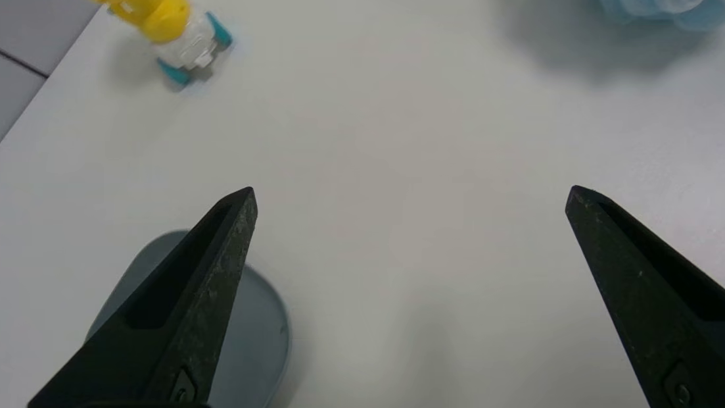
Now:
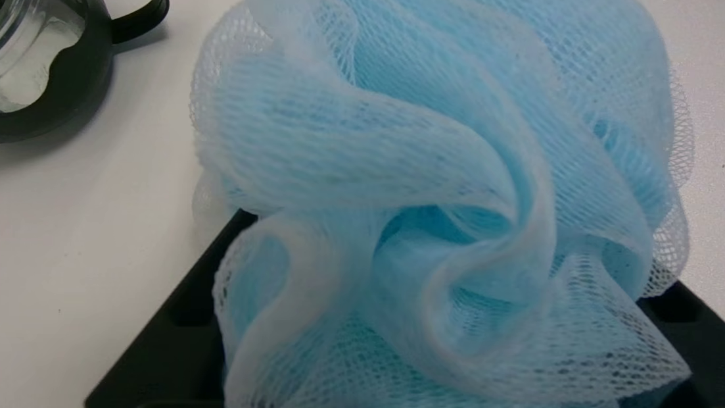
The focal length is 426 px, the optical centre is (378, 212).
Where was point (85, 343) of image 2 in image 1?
[476, 2]
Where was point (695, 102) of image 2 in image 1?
out of view
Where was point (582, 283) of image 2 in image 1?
out of view
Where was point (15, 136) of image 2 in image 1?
out of view
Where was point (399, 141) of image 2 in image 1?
out of view
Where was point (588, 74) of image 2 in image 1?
out of view
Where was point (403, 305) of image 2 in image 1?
out of view
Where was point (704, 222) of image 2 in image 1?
out of view
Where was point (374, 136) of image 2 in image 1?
out of view
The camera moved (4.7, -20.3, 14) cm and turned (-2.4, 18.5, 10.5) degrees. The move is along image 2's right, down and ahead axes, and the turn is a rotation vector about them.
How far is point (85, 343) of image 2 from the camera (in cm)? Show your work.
Same point in image 1: (476, 2)
Lens distortion: small
Without the rotation = (476, 2) rotated by (2.4, -18.5, -10.5) degrees = (296, -21)
Disparity in y = -21 − 343 = -364 px
Pixels from centre = -21 − 212 = -233 px
Depth = (focal length × move down − pixels from centre × move ahead) ÷ disparity = (426 × (-20.3) − (-233) × 14) ÷ (-364) = (-8647.8 − (-3262)) ÷ (-364) = -5385.8 ÷ (-364) = 14.8 cm
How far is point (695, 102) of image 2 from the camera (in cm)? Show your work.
Same point in image 1: out of view, so can't triangulate
Depth ≈ 16.1 cm
